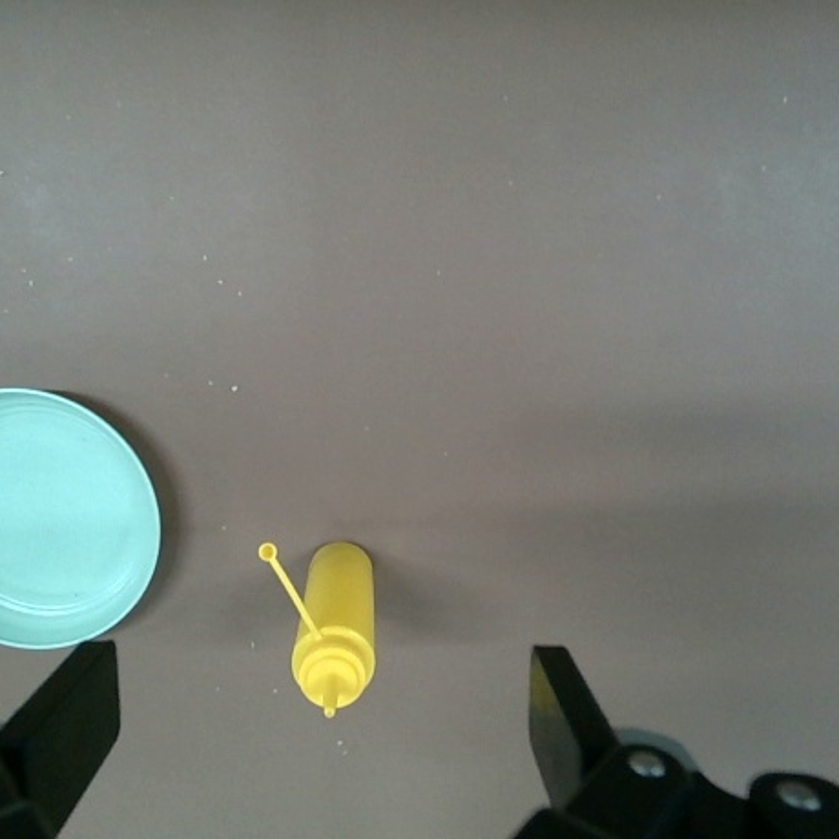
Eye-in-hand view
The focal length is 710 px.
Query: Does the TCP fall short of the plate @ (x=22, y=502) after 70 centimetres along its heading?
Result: No.
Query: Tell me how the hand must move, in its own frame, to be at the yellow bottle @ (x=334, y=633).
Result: Left by 1.2 centimetres, then down by 9.6 centimetres, then forward by 22.4 centimetres.
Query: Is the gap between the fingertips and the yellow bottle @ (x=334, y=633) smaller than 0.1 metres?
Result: No.
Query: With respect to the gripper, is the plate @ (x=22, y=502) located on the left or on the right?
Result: left
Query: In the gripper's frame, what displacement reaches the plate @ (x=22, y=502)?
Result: Left by 25.5 centimetres, then down by 5.7 centimetres, then forward by 36.5 centimetres.
